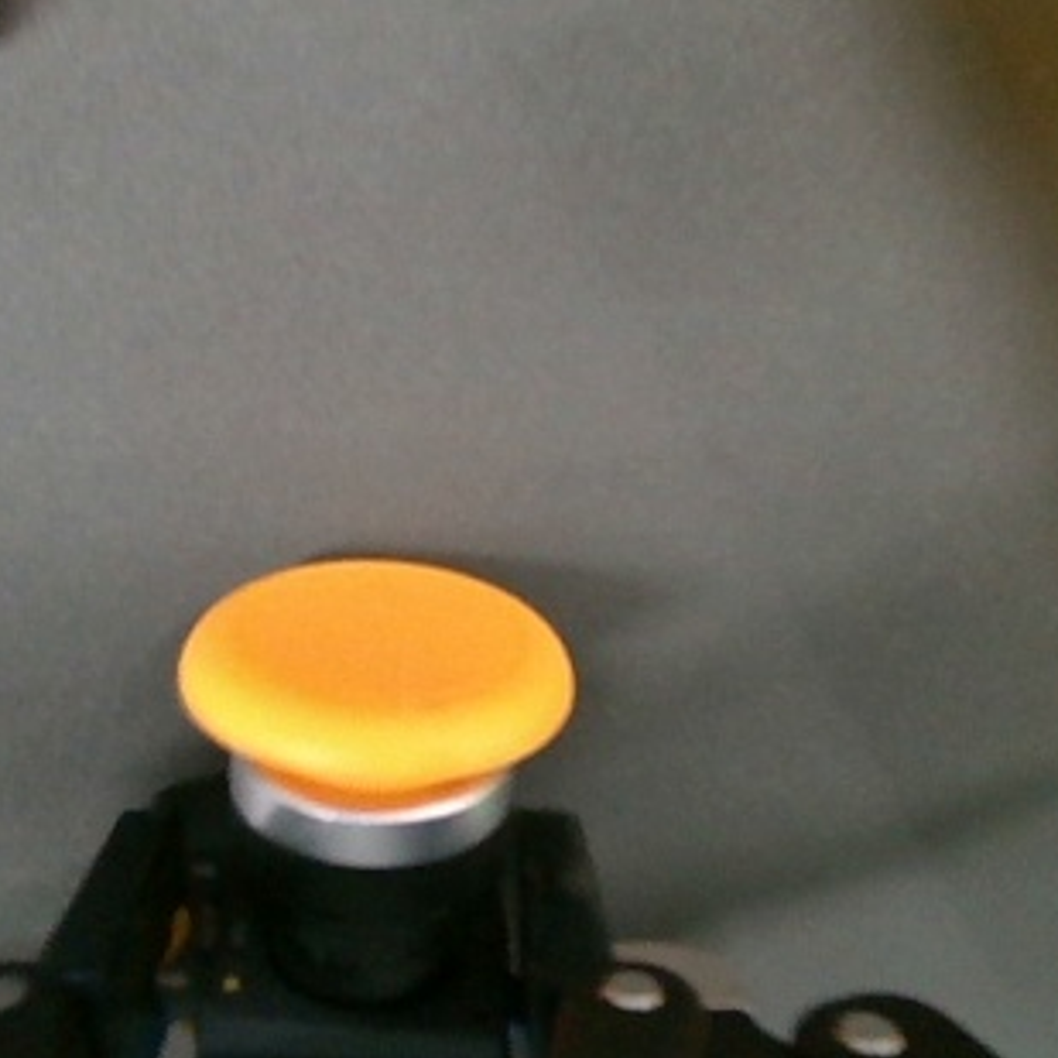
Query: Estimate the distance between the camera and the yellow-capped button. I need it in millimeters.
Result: 130
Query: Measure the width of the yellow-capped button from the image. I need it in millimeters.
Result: 40
